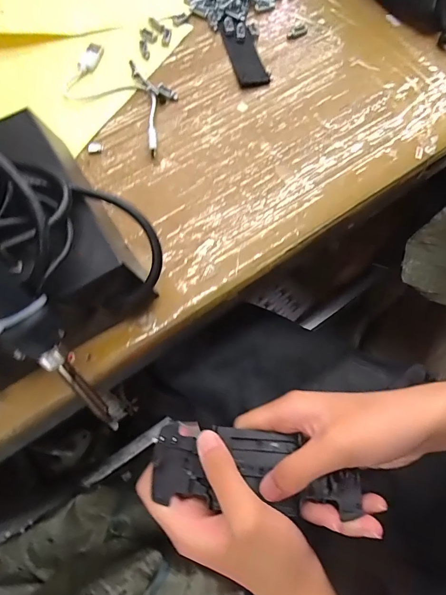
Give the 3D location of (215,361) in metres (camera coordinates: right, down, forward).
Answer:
(-0.009, 0.072, 0.426)

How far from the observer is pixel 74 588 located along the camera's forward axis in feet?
1.962

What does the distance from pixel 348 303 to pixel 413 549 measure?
72.5cm

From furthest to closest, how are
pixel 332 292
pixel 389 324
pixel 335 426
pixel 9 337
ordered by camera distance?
pixel 332 292
pixel 389 324
pixel 335 426
pixel 9 337

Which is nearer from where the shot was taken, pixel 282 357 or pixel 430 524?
pixel 430 524

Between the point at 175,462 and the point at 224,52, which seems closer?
the point at 175,462

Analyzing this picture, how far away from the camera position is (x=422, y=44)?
1.071 feet

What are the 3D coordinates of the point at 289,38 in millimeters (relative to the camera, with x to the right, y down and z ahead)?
(57, -222, 328)

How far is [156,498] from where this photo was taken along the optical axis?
0.230m

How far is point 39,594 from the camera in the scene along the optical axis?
62.2cm

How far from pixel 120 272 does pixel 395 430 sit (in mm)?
178

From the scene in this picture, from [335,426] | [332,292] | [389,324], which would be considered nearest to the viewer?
[335,426]

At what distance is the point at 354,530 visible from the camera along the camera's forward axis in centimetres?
21.9

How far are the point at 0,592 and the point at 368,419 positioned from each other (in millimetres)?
744

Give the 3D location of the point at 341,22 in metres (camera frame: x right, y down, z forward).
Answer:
(0.104, -0.242, 0.335)

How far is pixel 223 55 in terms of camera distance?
12.71 inches

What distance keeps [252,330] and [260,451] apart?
0.678 ft

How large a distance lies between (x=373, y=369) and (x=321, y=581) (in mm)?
270

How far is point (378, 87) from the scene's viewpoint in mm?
317

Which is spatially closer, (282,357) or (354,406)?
(354,406)

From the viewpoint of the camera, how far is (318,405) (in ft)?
0.773

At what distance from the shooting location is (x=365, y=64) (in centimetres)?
32.1

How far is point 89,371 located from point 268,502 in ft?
0.438
